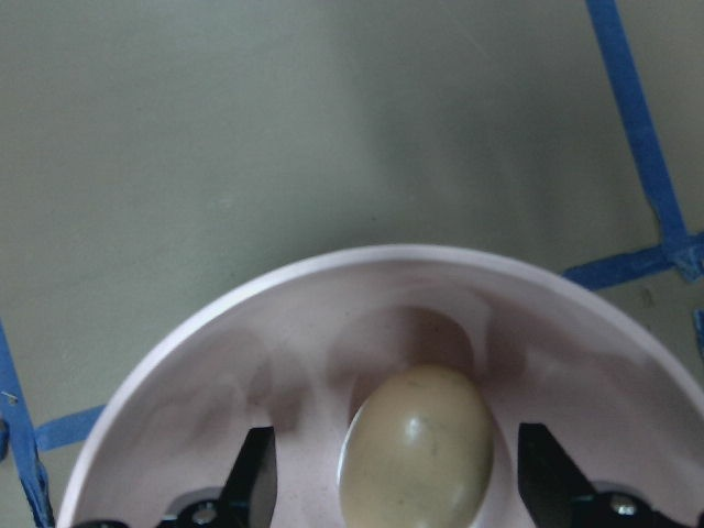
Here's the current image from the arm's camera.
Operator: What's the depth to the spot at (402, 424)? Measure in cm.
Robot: About 14.0 cm.
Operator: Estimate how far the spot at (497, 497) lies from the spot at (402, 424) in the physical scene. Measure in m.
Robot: About 0.053 m, straight-line.
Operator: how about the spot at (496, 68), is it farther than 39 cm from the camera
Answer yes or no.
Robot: no
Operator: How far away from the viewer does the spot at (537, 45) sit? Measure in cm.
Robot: About 17.5 cm from the camera.
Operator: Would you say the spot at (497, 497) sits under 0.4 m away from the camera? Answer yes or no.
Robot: yes
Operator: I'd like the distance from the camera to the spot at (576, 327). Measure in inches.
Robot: 6.0 in or so.
